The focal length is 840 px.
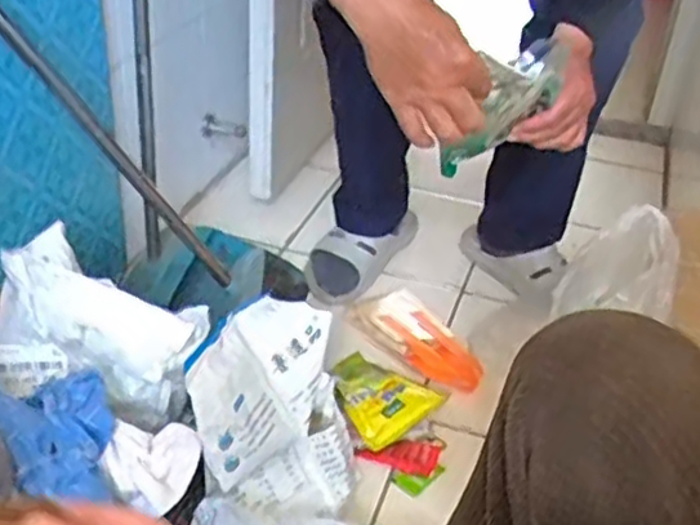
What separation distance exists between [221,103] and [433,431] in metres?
0.69

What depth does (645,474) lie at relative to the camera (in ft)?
1.36

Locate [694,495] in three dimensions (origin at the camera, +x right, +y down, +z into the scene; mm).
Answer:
(168, 114, 406)

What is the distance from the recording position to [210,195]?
1.55 m

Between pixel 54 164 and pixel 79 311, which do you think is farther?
pixel 54 164

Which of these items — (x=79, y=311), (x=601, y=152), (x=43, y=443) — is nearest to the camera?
(x=43, y=443)

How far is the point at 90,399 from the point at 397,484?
407 mm

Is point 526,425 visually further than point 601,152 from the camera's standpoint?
No

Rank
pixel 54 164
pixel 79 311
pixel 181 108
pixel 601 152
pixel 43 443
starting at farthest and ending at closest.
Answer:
pixel 601 152 → pixel 181 108 → pixel 54 164 → pixel 79 311 → pixel 43 443

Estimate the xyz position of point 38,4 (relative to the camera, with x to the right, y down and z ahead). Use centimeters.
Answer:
(-35.2, -29.1, 95.8)

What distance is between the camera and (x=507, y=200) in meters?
1.27

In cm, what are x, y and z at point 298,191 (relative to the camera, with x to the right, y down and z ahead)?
(-9.6, -13.2, 157.3)

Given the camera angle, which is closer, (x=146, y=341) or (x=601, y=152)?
(x=146, y=341)

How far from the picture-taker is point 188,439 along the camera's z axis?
78.3 cm

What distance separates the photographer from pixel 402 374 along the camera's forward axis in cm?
116.9

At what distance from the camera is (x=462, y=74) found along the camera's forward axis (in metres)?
0.70

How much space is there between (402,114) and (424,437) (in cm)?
49.1

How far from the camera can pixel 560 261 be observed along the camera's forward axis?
1.33 metres

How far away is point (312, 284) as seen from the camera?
1.31 meters

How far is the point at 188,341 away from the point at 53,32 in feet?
1.41

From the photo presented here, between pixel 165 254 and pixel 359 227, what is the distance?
11.95 inches

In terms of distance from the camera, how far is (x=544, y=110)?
914mm

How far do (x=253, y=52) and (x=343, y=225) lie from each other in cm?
30.7
